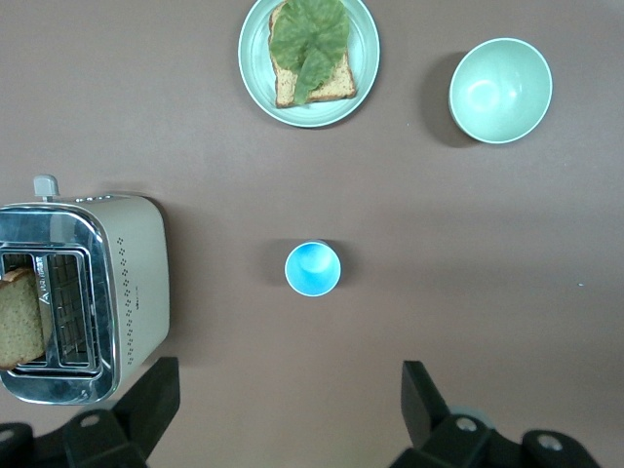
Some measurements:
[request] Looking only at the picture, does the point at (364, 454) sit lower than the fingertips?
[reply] Yes.
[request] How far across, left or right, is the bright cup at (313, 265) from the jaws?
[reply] Around 7 mm right.
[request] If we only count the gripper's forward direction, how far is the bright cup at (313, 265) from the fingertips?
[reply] Around 429 mm forward.
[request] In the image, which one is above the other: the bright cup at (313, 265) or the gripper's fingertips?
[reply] The bright cup at (313, 265) appears above the gripper's fingertips in the image.
